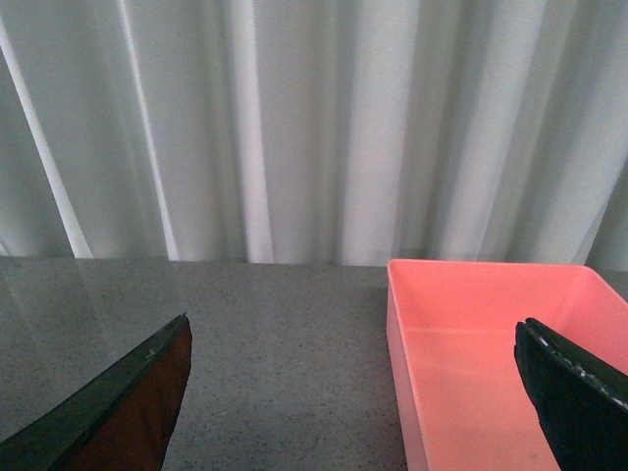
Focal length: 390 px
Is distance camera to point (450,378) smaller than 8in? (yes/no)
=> no
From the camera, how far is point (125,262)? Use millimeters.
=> 660mm
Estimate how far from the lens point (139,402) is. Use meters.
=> 0.077m
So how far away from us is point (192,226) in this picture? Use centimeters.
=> 63.8cm
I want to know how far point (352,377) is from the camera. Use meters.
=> 0.449m
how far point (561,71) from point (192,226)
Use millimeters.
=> 579mm
